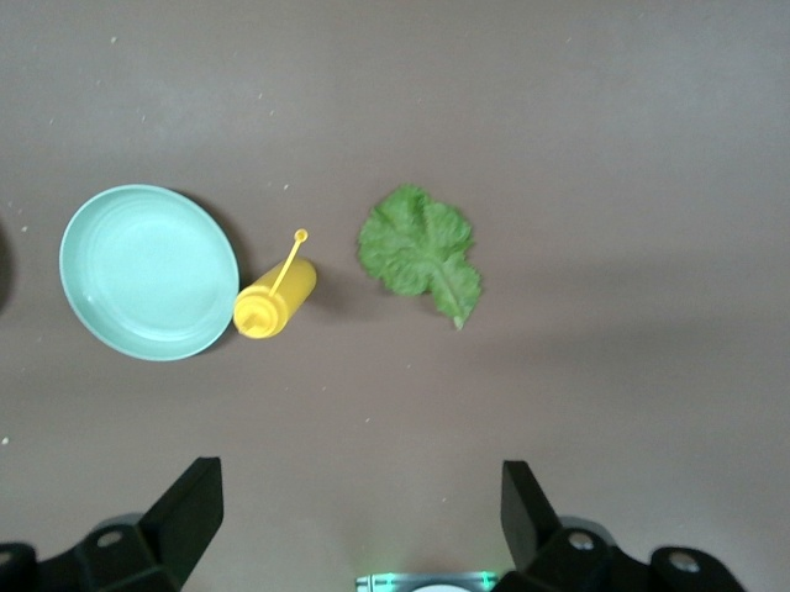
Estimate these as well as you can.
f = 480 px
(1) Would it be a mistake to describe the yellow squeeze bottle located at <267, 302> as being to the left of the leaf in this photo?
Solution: no
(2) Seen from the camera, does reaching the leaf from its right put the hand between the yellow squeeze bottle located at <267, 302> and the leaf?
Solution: no
